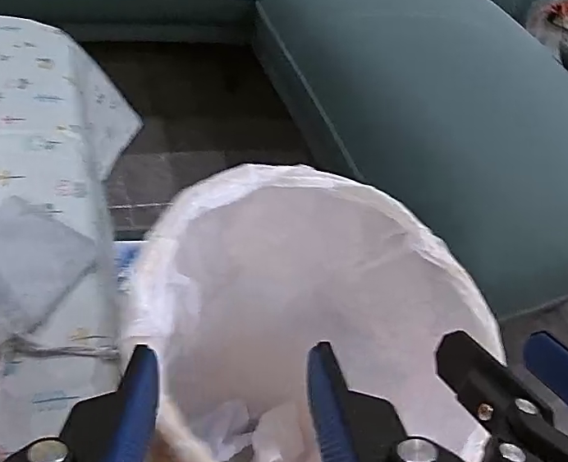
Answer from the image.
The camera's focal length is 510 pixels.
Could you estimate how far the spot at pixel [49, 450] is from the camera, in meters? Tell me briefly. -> Roughly 0.074 m.
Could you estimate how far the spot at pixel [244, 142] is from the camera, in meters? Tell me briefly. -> Roughly 1.112 m.
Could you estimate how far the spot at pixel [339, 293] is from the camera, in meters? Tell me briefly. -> Roughly 0.432 m.
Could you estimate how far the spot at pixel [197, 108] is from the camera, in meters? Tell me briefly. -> Roughly 1.134 m.
